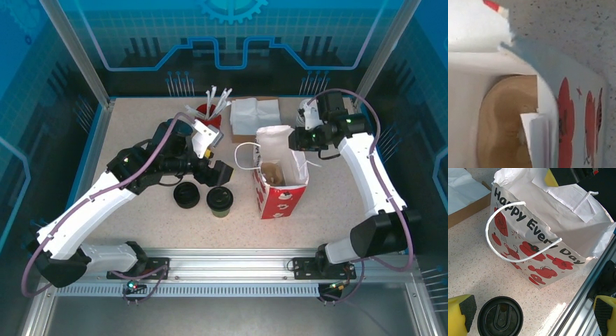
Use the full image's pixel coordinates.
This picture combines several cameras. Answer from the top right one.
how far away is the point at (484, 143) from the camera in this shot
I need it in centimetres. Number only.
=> 29.6
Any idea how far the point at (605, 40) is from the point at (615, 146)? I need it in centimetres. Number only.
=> 10.4
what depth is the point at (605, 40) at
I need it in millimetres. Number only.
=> 321
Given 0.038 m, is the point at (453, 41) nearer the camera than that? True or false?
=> False
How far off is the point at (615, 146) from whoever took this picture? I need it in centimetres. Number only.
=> 31.0
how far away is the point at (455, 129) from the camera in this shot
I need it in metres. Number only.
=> 0.265
